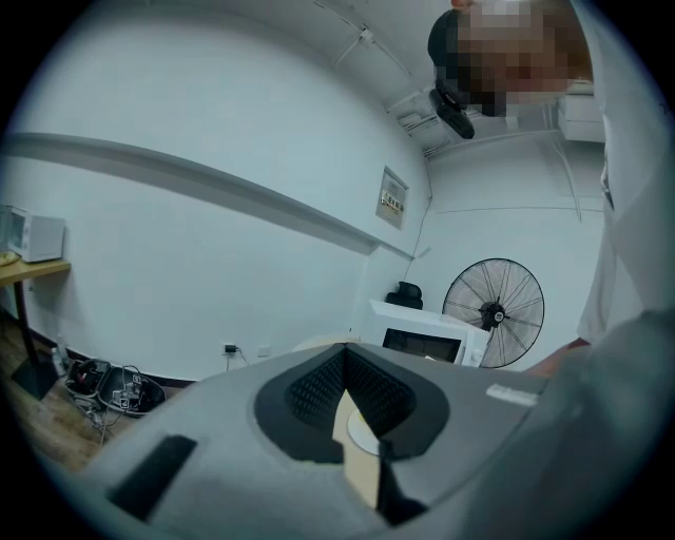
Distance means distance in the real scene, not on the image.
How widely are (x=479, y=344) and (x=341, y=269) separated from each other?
3.654ft

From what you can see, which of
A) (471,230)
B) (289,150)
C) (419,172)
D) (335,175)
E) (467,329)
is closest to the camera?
(467,329)

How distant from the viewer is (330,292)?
1.350 metres

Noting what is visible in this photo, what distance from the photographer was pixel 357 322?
4.990 ft

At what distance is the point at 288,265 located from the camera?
111.4cm

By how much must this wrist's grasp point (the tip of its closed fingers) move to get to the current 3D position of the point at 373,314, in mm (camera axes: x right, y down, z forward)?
(95, 91, 365)

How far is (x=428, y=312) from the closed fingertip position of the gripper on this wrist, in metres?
0.724

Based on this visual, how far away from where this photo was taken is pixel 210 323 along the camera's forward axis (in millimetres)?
830

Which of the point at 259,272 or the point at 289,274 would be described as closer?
the point at 259,272

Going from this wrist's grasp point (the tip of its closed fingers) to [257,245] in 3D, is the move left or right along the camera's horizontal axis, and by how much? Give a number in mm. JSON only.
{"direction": "left", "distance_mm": 552}

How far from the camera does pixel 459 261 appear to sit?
1.478 m

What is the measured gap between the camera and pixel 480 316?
0.885 metres

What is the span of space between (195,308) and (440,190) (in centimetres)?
271.8

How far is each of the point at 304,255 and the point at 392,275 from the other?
0.987 m

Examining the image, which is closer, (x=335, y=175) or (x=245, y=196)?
(x=245, y=196)

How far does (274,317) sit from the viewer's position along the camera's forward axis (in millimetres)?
1087

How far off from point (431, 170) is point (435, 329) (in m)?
2.339

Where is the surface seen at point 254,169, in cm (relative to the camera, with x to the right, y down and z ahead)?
(-49.2, -56.9, 76.3)

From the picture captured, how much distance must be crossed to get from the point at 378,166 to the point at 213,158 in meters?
1.295

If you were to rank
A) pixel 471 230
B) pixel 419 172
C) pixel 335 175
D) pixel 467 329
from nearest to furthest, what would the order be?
pixel 467 329
pixel 335 175
pixel 471 230
pixel 419 172

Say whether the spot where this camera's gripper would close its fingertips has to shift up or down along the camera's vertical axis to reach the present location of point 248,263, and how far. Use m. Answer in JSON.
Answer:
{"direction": "up", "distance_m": 0.087}

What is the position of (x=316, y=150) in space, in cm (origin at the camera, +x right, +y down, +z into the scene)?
(-16.5, -83.0, 96.3)

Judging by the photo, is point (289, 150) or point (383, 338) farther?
point (289, 150)

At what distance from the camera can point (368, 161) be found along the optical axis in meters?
1.241

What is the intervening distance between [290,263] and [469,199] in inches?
79.74

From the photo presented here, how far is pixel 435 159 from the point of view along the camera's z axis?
5.938 ft

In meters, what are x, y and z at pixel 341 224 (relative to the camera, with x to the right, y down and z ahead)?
(0.006, -0.350, 1.230)
